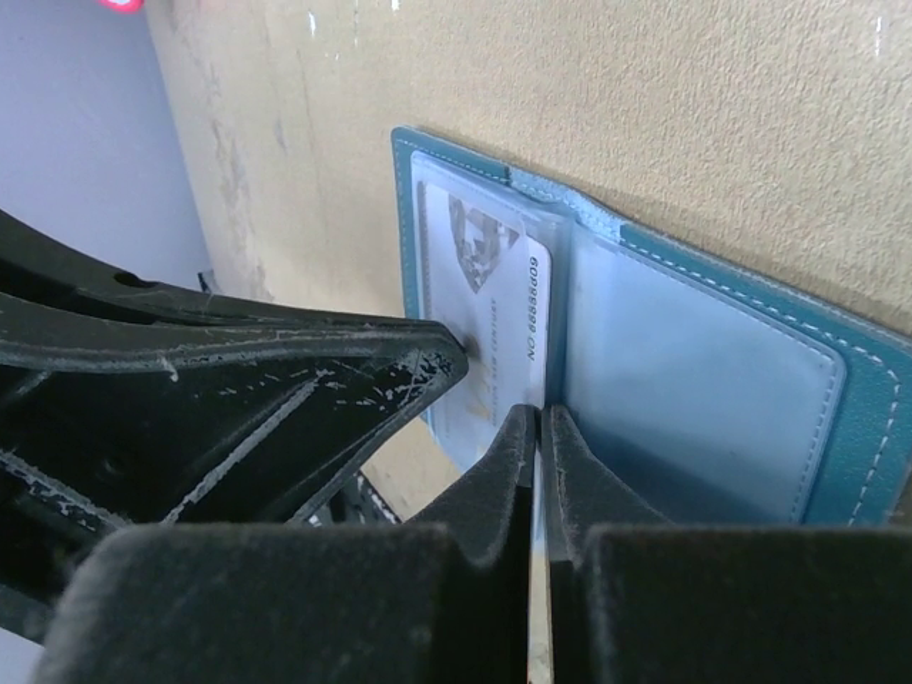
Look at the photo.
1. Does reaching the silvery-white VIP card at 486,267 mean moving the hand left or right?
left
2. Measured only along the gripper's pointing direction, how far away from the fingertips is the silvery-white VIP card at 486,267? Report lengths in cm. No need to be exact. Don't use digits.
three centimetres
